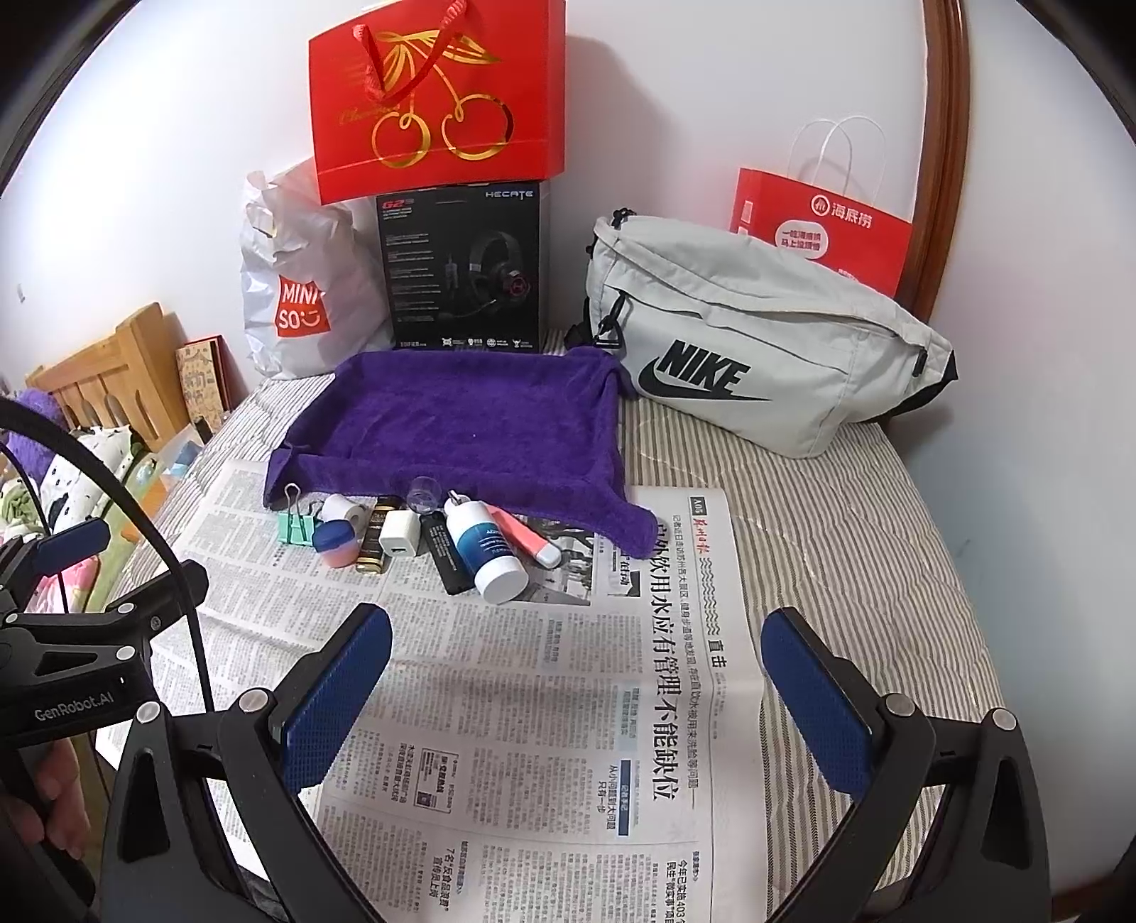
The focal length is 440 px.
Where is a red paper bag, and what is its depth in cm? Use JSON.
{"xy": [439, 126], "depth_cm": 34.1}
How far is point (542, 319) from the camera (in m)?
0.544
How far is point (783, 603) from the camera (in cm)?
30.4
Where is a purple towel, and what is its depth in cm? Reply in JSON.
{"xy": [515, 431], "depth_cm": 43.7}
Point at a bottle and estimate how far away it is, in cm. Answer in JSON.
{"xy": [498, 575], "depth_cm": 28.1}
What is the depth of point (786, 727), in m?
0.231
